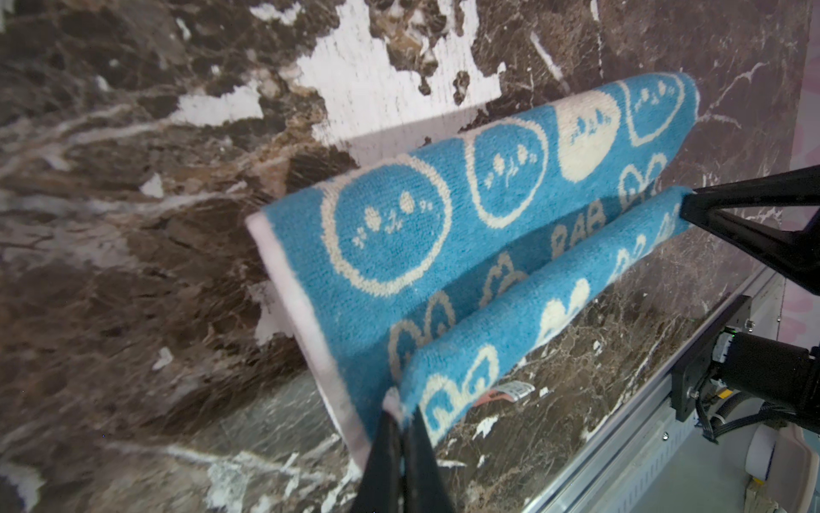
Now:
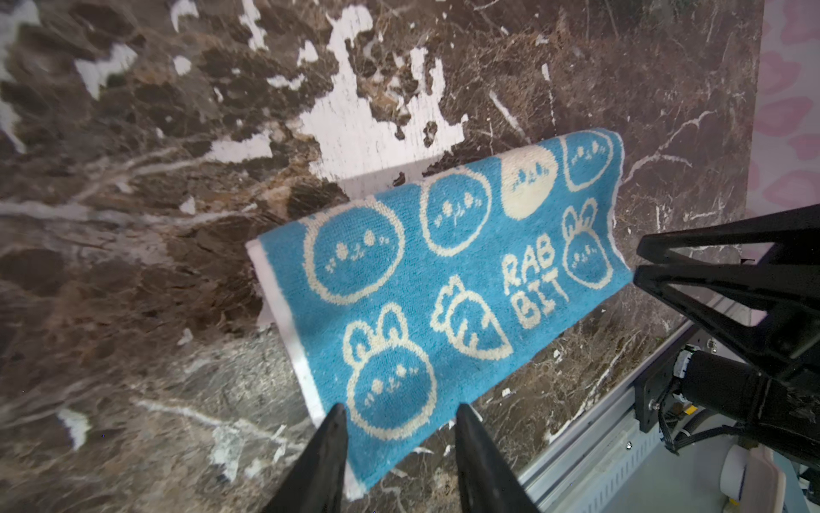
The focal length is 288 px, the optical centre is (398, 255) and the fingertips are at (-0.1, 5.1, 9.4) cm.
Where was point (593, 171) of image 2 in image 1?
[659, 119]
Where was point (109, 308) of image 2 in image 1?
[54, 329]
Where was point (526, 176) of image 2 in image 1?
[586, 125]
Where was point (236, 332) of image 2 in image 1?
[229, 348]
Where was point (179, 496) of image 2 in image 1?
out of view
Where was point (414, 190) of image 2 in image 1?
[456, 143]
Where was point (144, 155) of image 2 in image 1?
[83, 116]
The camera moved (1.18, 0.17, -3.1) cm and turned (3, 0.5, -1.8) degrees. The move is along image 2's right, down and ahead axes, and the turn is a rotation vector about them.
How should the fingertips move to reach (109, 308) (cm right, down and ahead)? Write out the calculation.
In image 1: (54, 329)
Lens distortion: small
Without the rotation = (54, 329) rotated by (-3, -0.5, 1.8) degrees = (40, 335)
Parallax in x = 40 - 109 = -69 px
Pixels from centre = 40 - 398 = -358 px
Depth = (focal length × move right - pixels from centre × move ahead) / parallax = (288 × 1.18 - (-358) × (-3.1)) / (-69) = (339.84 - 1109.8) / (-69) = -769.96 / (-69) = 11.2 cm
Right of the camera ≈ -11.3 cm
Down from the camera ≈ 1.9 cm
Offset = (right, down, depth) - fingertips = (-11.3, 1.9, 11.2) - (-0.1, 5.1, 9.4) = (-11.2, -3.2, 1.8) cm
If I closed now, would that point be between the fingertips? no
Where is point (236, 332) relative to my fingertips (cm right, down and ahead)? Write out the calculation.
In image 1: (229, 348)
Lens distortion: small
Without the rotation = (229, 348) rotated by (-3, -0.5, 1.8) degrees = (219, 360)
Parallax in y = 360 - 332 = 28 px
Pixels from centre = 360 - 255 = 105 px
Depth = (focal length × move down - pixels from centre × move ahead) / parallax = (288 × 0.17 - 105 × (-3.1)) / 28 = (48.96 - (-325.5)) / 28 = 374.46 / 28 = 13.4 cm
Right of the camera ≈ -7.5 cm
Down from the camera ≈ 3.3 cm
Offset = (right, down, depth) - fingertips = (-7.5, 3.3, 13.4) - (-0.1, 5.1, 9.4) = (-7.4, -1.8, 4.0) cm
If I closed now, would that point be between the fingertips? no
